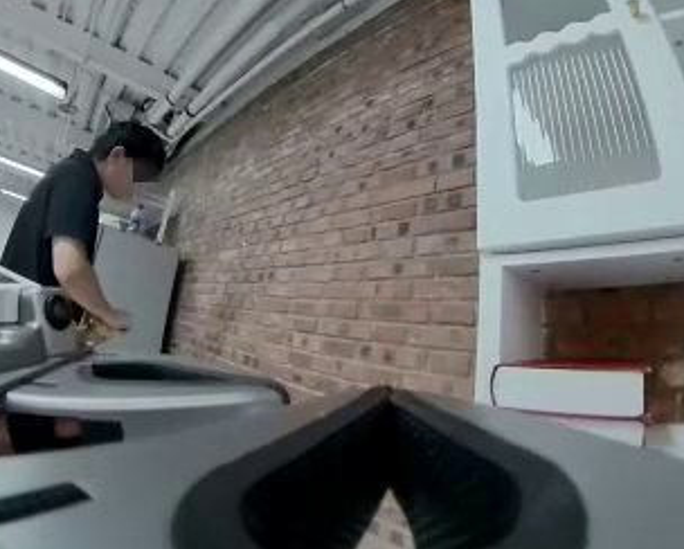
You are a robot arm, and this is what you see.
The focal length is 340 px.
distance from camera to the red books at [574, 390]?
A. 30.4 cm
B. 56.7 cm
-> A
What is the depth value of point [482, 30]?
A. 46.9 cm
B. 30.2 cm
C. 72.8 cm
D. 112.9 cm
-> A
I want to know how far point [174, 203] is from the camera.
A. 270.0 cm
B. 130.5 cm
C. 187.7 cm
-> A
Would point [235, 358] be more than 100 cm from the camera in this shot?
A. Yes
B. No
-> A
